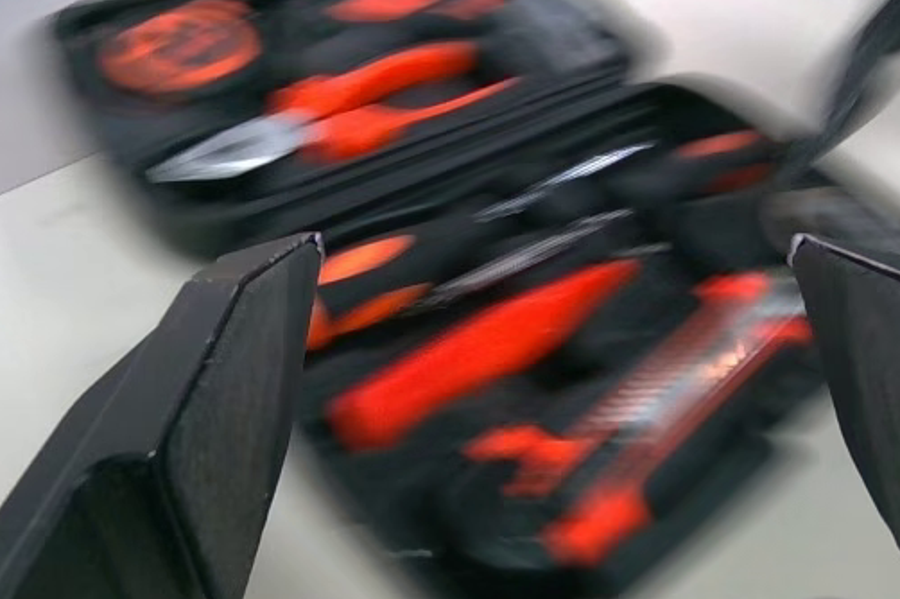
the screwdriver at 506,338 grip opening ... 1.9 cm
